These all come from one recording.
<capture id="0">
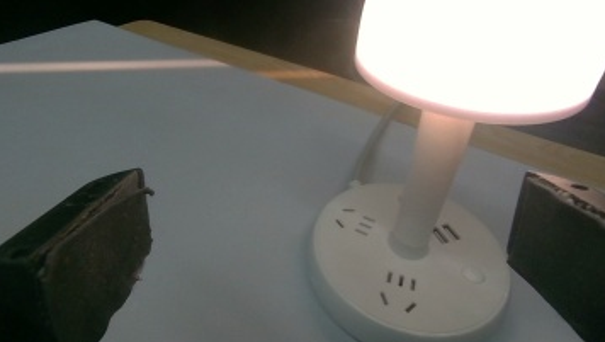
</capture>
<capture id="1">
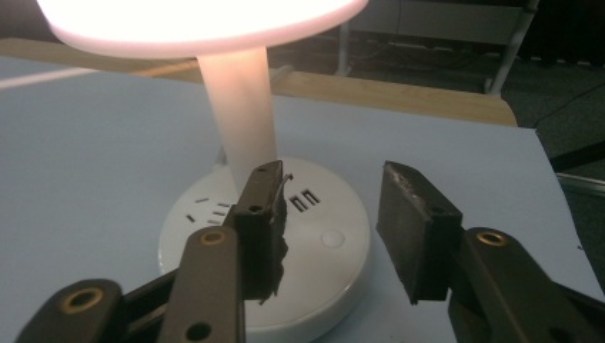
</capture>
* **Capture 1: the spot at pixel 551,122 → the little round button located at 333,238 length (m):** 1.690
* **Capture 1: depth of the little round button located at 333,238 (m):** 0.163
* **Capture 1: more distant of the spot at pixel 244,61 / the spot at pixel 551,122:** spot at pixel 551,122
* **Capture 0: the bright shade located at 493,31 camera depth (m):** 0.116
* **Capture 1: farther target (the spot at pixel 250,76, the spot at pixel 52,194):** spot at pixel 52,194
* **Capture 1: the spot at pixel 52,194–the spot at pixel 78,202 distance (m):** 0.024
